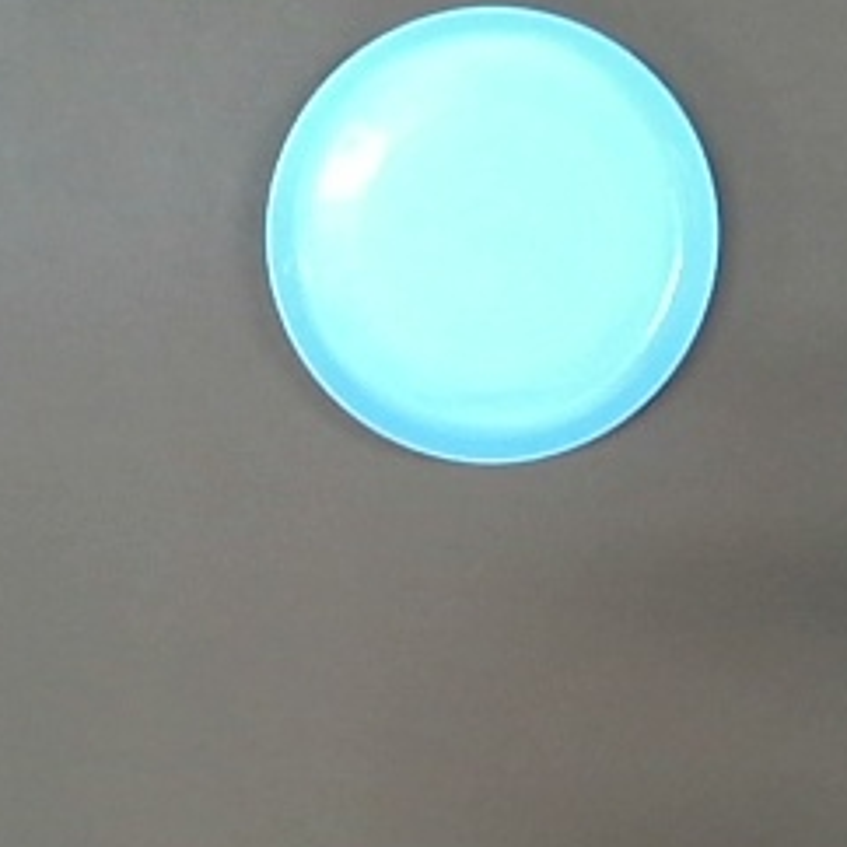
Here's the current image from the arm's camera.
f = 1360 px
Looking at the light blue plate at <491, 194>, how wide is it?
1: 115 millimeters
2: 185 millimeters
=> 2
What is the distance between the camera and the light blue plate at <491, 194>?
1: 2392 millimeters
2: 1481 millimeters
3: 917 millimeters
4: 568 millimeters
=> 4
